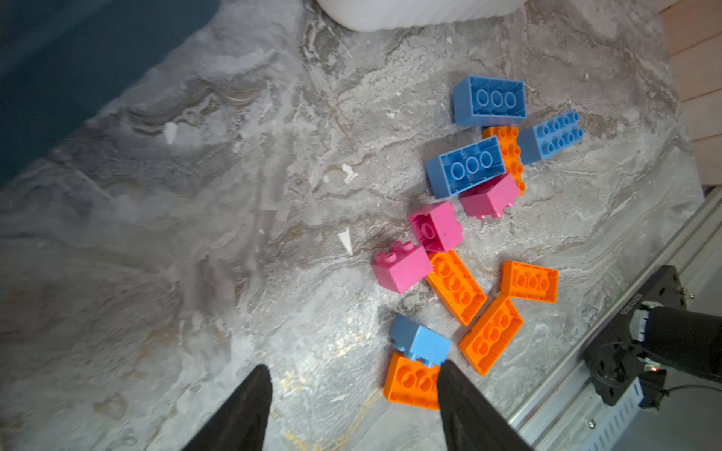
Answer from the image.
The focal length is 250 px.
Query: the surface at (171, 232) further than 0.4 m from cam
Result: Nope.
Query: If I'm looking through this camera, how far away is the surface at (241, 183) (meters)?
Result: 0.171
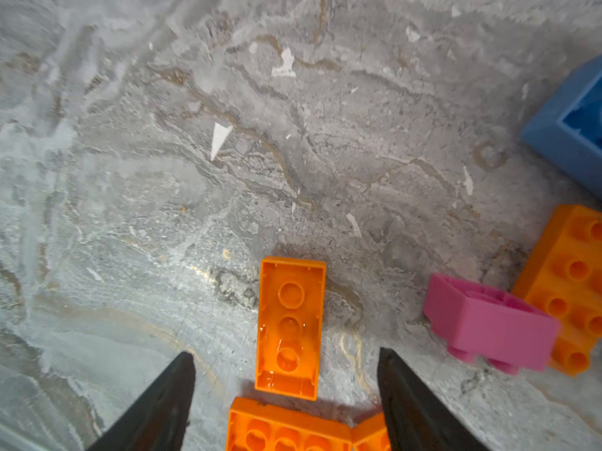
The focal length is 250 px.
Query: the surface at (0, 297) further than 0.3 m from cam
Result: Nope.
Query: If I'm looking through this camera, how far away is the surface at (18, 89) (meters)?
Result: 0.142
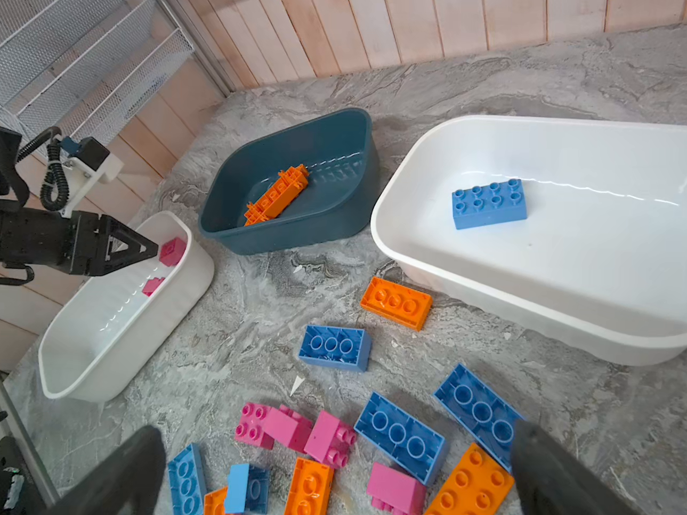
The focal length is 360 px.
Query: the surface at (264, 128) further than 1 m from cam
Result: Nope.
Query: If I'm looking through this camera, how far away is the surface at (421, 173) (meters)?
Result: 0.373
